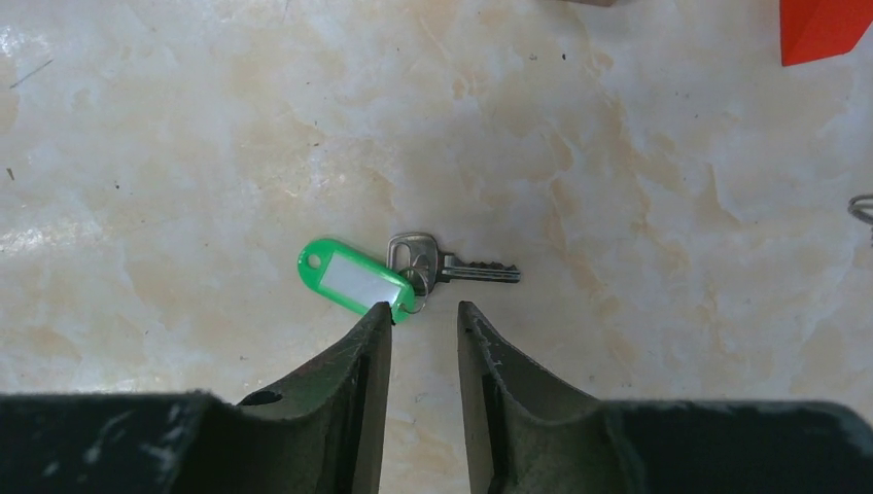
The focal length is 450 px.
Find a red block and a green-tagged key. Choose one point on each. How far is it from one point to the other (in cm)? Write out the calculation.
Red block: pixel (826, 25), depth ~ 15.1 cm
Green-tagged key: pixel (341, 273), depth ~ 17.5 cm
Gap across the image ~ 19.1 cm
Depth gap = 17.5 - 15.1 = 2.4 cm
Distance = sqrt(gap across the image**2 + depth gap**2) = sqrt(19.1**2 + 2.4**2) = 19.3 cm
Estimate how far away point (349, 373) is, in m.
0.085
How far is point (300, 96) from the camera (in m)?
0.166
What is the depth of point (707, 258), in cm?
17.6
